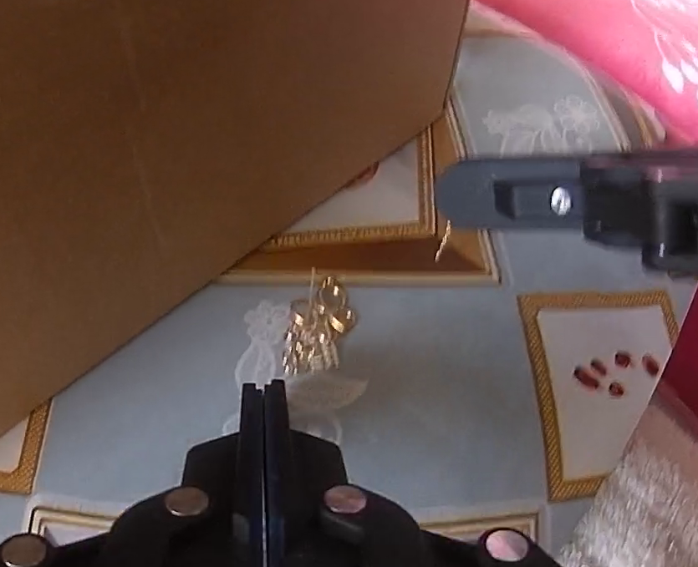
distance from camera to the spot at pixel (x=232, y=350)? roughly 0.139 meters
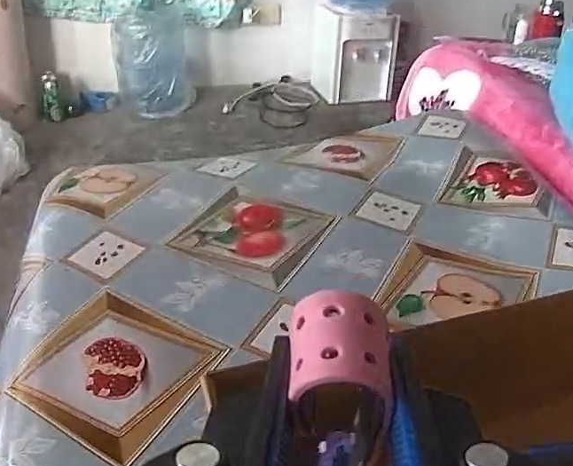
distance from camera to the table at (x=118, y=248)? roughly 0.503 meters
